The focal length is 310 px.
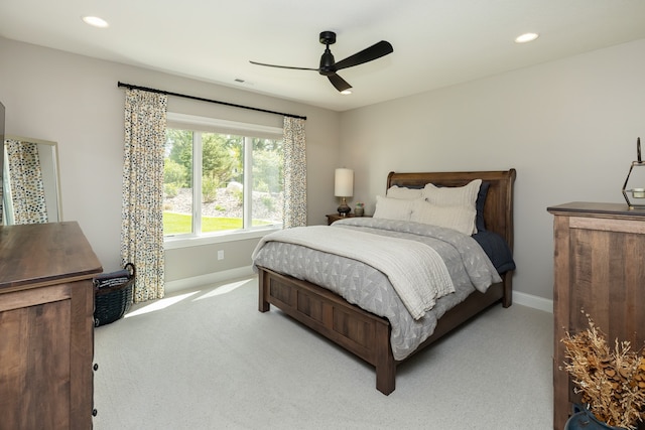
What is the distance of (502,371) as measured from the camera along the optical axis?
221 centimetres

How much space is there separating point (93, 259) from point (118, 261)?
2.67 metres

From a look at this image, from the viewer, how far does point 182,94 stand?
12.1 feet

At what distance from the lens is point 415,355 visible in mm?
2426

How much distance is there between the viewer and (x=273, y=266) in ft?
9.67

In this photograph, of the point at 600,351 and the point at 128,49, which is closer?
the point at 600,351

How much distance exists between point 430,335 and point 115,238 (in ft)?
10.8

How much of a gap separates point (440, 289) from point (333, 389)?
3.27 ft

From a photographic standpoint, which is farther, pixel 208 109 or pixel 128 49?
pixel 208 109

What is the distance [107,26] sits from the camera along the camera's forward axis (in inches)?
98.3

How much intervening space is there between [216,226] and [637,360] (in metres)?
4.05

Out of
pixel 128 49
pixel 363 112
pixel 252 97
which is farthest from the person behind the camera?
pixel 363 112

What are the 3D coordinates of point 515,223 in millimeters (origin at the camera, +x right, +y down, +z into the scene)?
(2153, 90, 3455)

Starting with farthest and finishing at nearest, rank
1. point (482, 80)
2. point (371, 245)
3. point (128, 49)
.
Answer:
point (482, 80) > point (128, 49) > point (371, 245)

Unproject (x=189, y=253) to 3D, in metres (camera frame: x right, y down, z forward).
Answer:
(-1.67, 0.48, 3.91)

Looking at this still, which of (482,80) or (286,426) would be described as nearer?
(286,426)

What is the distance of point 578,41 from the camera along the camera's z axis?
2686 mm

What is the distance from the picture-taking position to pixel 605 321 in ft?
4.98

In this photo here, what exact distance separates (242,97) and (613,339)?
4.27 metres

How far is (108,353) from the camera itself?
2.38 metres

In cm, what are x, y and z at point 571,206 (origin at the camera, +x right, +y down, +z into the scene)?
(135, -4, 168)

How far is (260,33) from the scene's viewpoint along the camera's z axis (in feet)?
8.45

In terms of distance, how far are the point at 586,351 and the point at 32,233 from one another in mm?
2850
